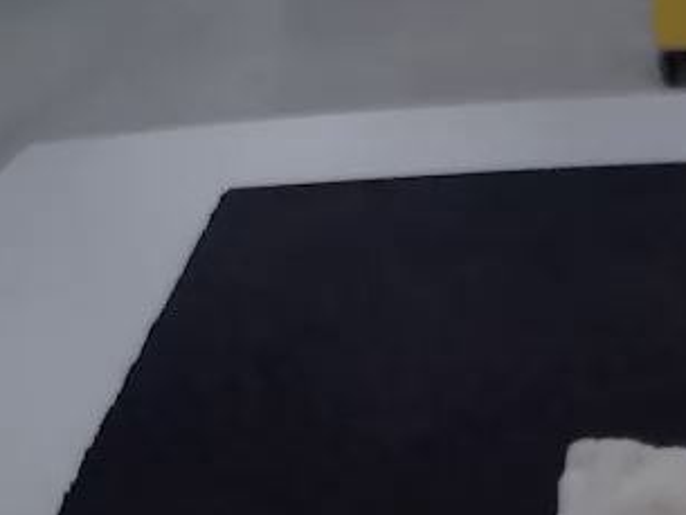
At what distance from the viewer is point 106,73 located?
16.272ft

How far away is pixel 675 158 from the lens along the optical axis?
0.89 metres

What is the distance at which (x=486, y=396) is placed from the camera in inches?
22.76

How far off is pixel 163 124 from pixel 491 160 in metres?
3.26

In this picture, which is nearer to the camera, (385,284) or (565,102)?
(385,284)

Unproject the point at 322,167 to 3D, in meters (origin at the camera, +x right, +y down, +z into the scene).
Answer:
(-0.016, -0.070, 0.962)

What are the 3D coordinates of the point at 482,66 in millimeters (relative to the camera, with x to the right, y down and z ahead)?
(489, -685, 4372)

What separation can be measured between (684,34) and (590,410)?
344.7 cm

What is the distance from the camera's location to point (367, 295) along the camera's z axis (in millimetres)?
703

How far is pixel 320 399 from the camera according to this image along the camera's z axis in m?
0.60

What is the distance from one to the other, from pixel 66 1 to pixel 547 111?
6.18m

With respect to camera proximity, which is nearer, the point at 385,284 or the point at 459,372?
the point at 459,372

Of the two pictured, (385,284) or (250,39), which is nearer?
(385,284)

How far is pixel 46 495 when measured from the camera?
1.799 feet

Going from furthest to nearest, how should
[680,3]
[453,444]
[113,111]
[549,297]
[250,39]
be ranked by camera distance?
1. [250,39]
2. [113,111]
3. [680,3]
4. [549,297]
5. [453,444]

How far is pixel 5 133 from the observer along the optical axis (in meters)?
4.29

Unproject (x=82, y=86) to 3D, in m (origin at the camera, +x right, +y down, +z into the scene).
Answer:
(-1.047, -0.688, 4.795)

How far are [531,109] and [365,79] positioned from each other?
3330 mm

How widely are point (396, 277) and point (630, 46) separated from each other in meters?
3.96

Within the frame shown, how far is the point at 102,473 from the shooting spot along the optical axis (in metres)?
0.56

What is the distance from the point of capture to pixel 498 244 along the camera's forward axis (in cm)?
75.3

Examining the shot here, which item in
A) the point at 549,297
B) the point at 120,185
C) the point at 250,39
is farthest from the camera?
the point at 250,39

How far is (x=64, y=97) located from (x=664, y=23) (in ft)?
7.51
